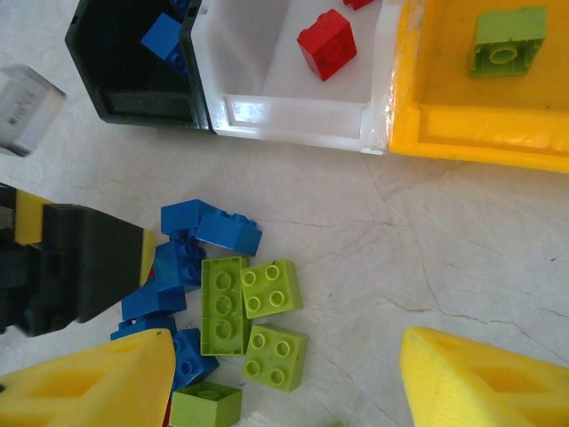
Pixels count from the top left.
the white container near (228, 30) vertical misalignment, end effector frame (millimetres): up: 80
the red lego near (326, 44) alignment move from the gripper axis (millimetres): right: 28 / up: 72
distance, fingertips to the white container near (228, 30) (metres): 0.206
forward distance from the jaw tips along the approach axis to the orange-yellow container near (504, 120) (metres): 0.104
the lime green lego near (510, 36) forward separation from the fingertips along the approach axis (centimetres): 13.9
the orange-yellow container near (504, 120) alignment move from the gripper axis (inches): right: 4.2 / up: 1.5
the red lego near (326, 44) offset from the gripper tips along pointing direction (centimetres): 18.7
